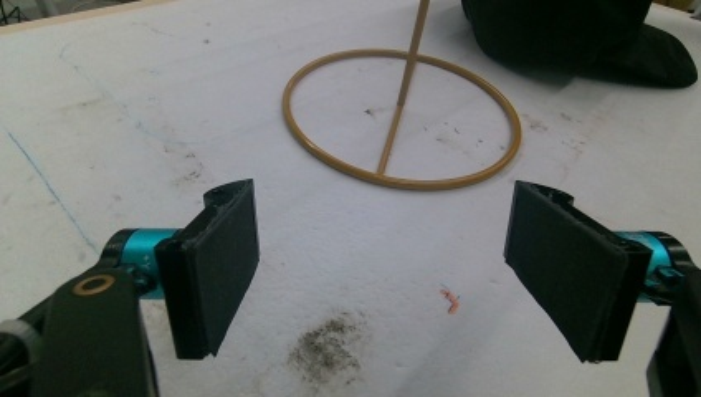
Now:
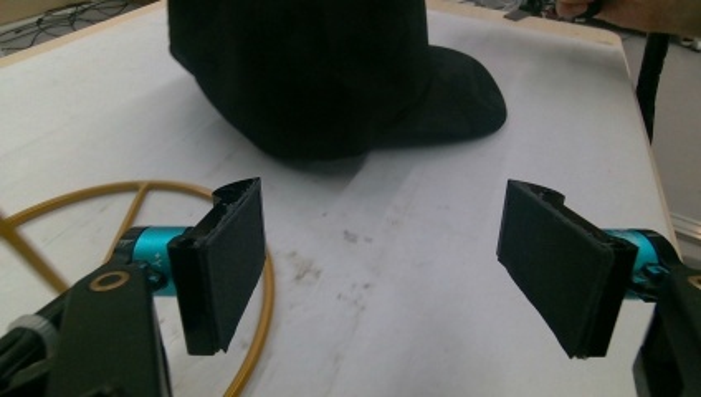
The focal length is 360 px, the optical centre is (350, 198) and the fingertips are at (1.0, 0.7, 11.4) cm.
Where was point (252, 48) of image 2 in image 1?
out of view
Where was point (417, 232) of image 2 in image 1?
[618, 127]
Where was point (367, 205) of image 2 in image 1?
[577, 104]
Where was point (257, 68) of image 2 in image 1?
out of view
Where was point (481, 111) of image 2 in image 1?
[677, 68]
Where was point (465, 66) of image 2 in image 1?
[664, 36]
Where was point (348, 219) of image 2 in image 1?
[562, 107]
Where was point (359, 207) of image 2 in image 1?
[570, 104]
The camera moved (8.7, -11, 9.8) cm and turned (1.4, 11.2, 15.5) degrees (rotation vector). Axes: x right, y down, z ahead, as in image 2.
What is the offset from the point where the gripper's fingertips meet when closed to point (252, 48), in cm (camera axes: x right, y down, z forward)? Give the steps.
In image 1: out of view, so can't triangulate
Estimated depth: about 18.4 cm
Right of the camera = (x - centre x) * depth / focal length = (252 - 350) * 18.4 / 360 = -5.0 cm
Down from the camera = (y - centre y) * depth / focal length = (48 - 198) * 18.4 / 360 = -7.7 cm
From the fingertips = (right, down, depth) - fingertips = (-5.0, -7.7, 18.4) - (1.0, 0.7, 11.4) = (-6.0, -8.4, 7.0) cm
If I closed now, would that point be between the fingertips? no
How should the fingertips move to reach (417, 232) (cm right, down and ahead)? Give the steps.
In image 1: (618, 127)
Lens distortion: small
Without the rotation = (618, 127) rotated by (-1.4, -11.2, -15.5) degrees = (498, 91)
Parallax in y = 91 - 232 = -141 px
Pixels from centre = 91 - 198 = -107 px
Depth = (focal length * move down - pixels from centre * move ahead) / parallax = (360 * (-11) - (-107) * 9.8) / (-141) = (-3960 - (-1048.6)) / (-141) = -2911.4 / (-141) = 20.6 cm
Right of the camera = (x - centre x) * depth / focal length = (417 - 350) * 20.6 / 360 = 3.8 cm
Down from the camera = (y - centre y) * depth / focal length = (232 - 198) * 20.6 / 360 = 1.9 cm
From the fingertips = (right, down, depth) - fingertips = (3.8, 1.9, 20.6) - (1.0, 0.7, 11.4) = (2.8, 1.2, 9.2) cm
If I closed now, would that point be between the fingertips? no
